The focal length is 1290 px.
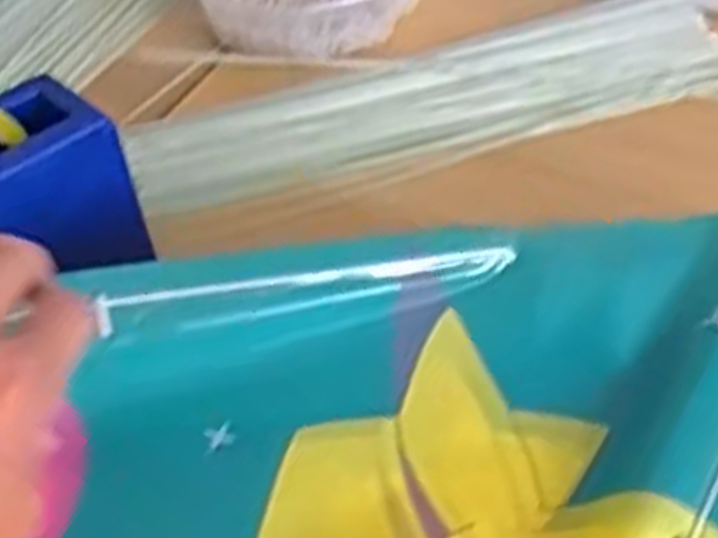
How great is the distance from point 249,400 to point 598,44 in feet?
1.213

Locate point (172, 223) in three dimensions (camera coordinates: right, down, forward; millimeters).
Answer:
(-101, -25, 697)

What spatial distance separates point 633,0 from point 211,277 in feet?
1.305

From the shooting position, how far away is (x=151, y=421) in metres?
0.533

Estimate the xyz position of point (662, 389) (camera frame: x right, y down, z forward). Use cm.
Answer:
(12.6, 5.0, 53.6)

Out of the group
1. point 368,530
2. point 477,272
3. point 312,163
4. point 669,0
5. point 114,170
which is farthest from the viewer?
point 669,0

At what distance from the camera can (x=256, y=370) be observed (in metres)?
0.547

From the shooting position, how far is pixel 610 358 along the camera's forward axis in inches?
21.52

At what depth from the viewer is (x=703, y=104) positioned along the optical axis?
748 millimetres

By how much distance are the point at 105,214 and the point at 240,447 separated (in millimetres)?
157

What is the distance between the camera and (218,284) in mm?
549

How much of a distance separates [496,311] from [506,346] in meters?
0.017

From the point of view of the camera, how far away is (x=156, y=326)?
1.763 feet

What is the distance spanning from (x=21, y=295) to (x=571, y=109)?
0.419 metres

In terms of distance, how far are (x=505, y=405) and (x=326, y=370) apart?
7.7 cm

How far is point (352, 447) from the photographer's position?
1.748 ft

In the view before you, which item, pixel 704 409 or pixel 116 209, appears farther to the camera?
pixel 116 209

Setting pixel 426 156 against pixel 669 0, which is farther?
pixel 669 0

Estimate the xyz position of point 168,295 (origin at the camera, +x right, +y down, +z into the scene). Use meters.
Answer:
(-0.080, 0.011, 0.543)

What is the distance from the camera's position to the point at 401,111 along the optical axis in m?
0.756

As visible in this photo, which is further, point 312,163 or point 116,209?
point 312,163

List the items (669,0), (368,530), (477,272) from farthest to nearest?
1. (669,0)
2. (477,272)
3. (368,530)

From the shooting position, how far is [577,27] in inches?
31.86
